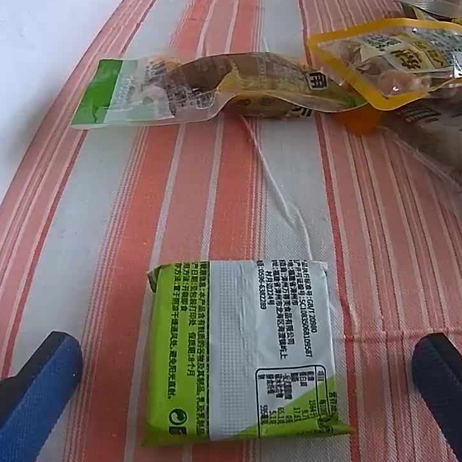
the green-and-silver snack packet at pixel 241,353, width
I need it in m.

0.047 metres

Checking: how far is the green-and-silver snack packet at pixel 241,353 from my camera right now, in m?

0.094 metres

